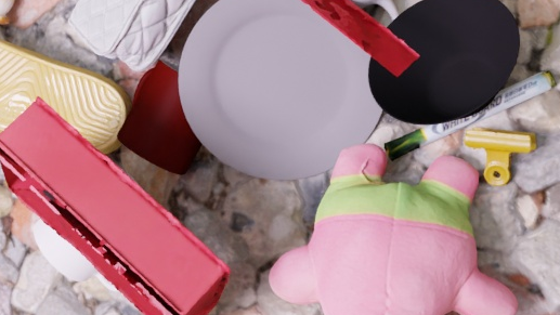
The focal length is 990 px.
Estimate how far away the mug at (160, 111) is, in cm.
92.6
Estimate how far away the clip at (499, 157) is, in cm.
80.1
